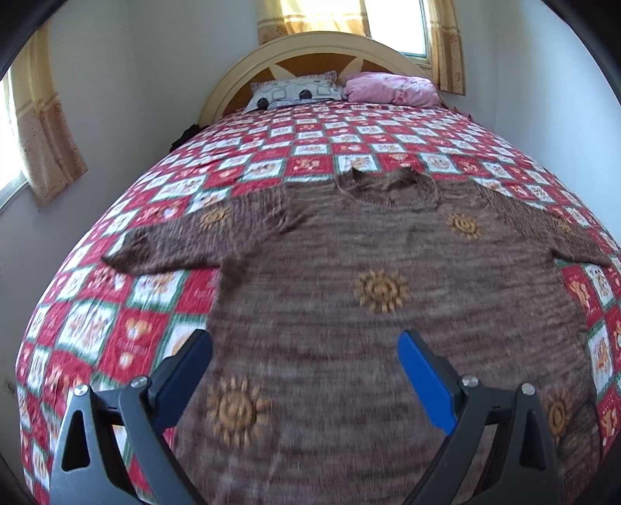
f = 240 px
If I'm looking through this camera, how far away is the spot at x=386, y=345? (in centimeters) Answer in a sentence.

The distance between the lens and the spot at x=386, y=345 is 17.1 cm.

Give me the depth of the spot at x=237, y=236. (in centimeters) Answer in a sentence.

The spot at x=237, y=236 sits 30.1 cm from the camera.

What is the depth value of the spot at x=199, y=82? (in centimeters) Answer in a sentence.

From the viewpoint of this photo, the spot at x=199, y=82 is 131.1 cm away.

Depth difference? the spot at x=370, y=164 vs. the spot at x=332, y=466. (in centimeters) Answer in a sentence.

The additional distance from the camera to the spot at x=370, y=164, beyond the spot at x=332, y=466, is 30.6 cm.

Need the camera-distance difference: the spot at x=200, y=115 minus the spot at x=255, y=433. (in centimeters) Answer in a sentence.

The camera's distance to the spot at x=200, y=115 is greater than its distance to the spot at x=255, y=433 by 134.2 cm.

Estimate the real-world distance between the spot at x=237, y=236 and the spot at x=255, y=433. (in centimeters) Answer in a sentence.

Taking depth into account, the spot at x=237, y=236 and the spot at x=255, y=433 are 23.3 cm apart.

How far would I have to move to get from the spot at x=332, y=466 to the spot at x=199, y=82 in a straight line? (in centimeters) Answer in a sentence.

Measured in 3D, the distance from the spot at x=332, y=466 to the spot at x=199, y=82 is 212.6 cm.

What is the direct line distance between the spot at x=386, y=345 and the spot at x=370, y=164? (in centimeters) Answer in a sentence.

The distance of the spot at x=386, y=345 from the spot at x=370, y=164 is about 36.5 cm.

